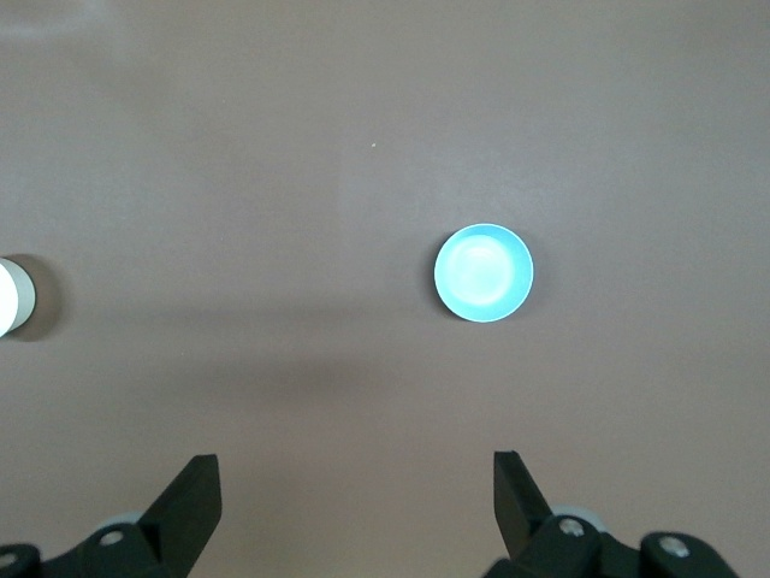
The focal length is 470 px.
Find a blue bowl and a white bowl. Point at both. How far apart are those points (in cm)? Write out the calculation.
Blue bowl: at (484, 273), depth ≈ 60.8 cm
White bowl: at (9, 299), depth ≈ 56.6 cm
Gap in the image plane ≈ 59.2 cm
Depth gap = 60.8 - 56.6 = 4.2 cm
Distance = sqrt(gap in the image plane^2 + depth gap^2) = sqrt(59.2^2 + 4.2^2) = 59.3 cm
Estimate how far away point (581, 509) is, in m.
0.639
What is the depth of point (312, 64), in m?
0.590
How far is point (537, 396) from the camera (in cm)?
62.5
